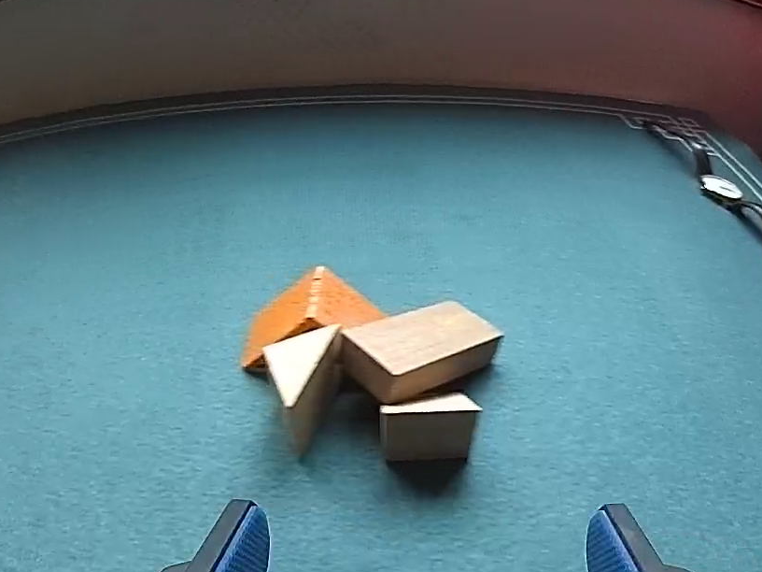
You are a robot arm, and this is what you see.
Prompt: Confirm or deny: the smaller wedge at 430,427 is wider than 2 centimetres. Return JSON.
Response: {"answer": true}

Prompt: Please estimate how far the long plain block at 423,349 lies from the blocks at 372,366. (Unit: cm) Return JSON.
Response: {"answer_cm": 2.1}

Prompt: How far is the orange wedge at 311,308 located from the watch at 733,194? (Unit: cm) Return JSON.
Response: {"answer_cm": 29.7}

Prompt: Distance, the pale triangle at 306,389 to the green table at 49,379? (Unit: cm) Return JSON.
Response: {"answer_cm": 11.9}

